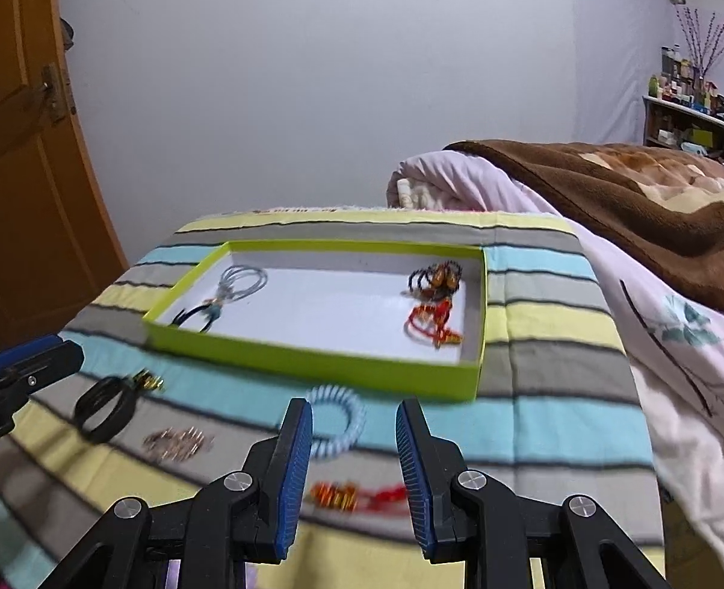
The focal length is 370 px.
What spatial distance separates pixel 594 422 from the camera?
192 millimetres

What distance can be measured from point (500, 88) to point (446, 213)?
1.272 metres

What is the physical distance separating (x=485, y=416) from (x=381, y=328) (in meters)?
0.112

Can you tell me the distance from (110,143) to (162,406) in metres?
1.321

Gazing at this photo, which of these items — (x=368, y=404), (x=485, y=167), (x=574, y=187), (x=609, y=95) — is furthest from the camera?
(x=609, y=95)

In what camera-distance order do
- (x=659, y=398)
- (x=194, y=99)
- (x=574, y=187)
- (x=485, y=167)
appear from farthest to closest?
(x=194, y=99) → (x=485, y=167) → (x=574, y=187) → (x=659, y=398)

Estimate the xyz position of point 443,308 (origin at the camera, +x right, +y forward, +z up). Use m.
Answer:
(0.063, 0.285, -0.011)

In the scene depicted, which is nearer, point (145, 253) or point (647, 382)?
point (647, 382)

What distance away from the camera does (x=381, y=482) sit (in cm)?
18.7

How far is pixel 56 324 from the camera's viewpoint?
40.79 inches

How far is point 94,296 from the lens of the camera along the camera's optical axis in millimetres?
1020

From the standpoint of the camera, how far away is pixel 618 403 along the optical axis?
7.86 inches

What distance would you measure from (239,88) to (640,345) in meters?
1.348

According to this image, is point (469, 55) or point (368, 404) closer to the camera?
point (368, 404)

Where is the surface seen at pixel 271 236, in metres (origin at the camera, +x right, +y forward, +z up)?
(-0.118, 0.473, 0.076)

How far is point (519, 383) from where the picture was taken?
0.749ft

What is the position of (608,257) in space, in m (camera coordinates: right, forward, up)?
(0.329, 0.414, 0.054)

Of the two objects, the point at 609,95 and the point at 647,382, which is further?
the point at 609,95

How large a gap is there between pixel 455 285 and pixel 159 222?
1.364 metres

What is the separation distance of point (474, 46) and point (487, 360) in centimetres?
148.6

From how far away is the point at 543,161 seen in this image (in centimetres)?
63.7

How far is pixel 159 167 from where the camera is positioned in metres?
1.192

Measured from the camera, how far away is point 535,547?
6.1cm
